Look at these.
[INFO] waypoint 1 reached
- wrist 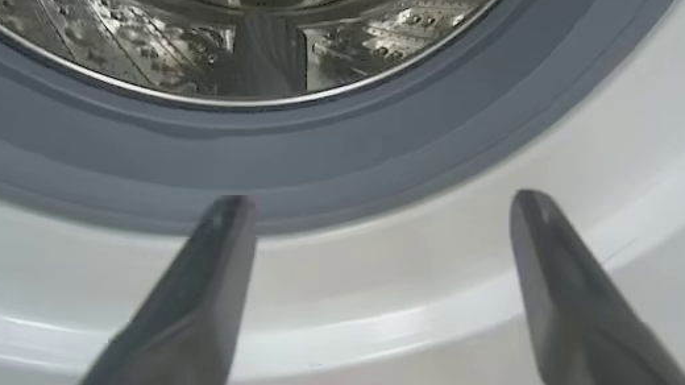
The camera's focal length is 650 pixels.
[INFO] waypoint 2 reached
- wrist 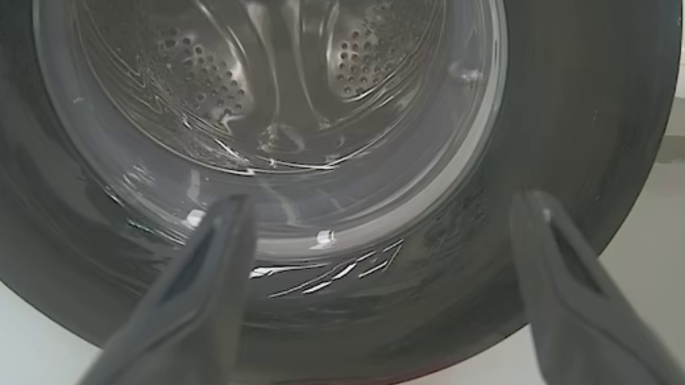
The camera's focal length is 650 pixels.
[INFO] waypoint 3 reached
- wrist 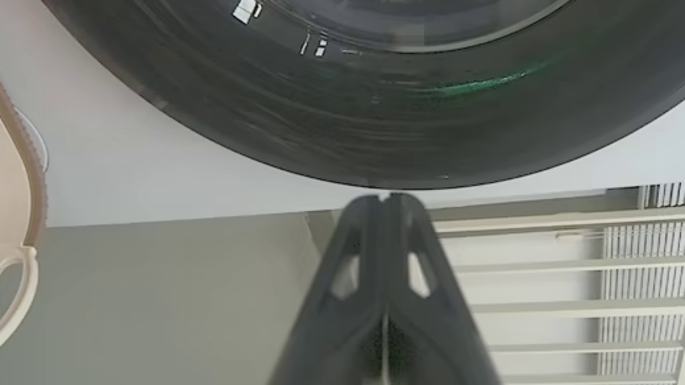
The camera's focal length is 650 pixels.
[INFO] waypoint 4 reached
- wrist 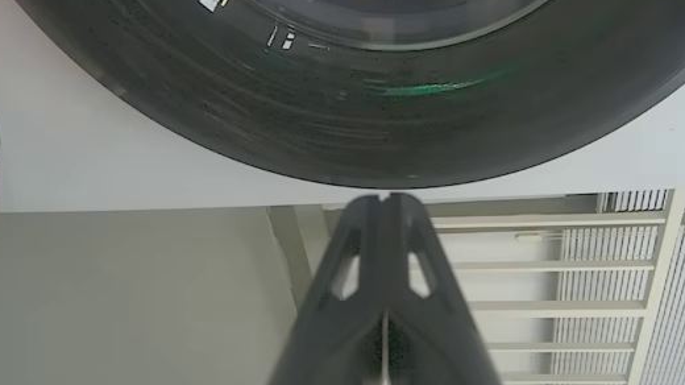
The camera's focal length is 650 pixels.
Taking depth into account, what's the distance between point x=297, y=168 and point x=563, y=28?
approximately 19.6 cm
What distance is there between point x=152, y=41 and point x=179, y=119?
approximately 5.5 cm
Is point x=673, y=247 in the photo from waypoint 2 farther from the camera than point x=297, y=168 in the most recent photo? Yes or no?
yes
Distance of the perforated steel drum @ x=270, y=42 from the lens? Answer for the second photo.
approximately 46.4 cm
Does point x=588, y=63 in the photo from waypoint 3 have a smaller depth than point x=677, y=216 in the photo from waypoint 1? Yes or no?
no
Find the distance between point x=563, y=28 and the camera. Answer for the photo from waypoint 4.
approximately 37.2 cm
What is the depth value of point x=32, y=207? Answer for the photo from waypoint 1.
approximately 26.2 cm
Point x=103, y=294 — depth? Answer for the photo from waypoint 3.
approximately 83.8 cm
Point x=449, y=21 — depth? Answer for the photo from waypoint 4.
approximately 40.1 cm
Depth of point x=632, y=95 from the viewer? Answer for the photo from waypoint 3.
approximately 38.1 cm
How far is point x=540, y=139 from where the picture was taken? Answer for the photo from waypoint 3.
approximately 40.9 cm
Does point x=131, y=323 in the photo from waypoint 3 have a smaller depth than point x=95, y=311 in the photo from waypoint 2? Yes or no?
no
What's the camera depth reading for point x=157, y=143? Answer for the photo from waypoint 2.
approximately 48.8 cm
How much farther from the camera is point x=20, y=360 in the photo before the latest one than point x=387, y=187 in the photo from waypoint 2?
20.4 cm
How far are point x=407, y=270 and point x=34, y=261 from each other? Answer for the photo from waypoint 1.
approximately 16.0 cm
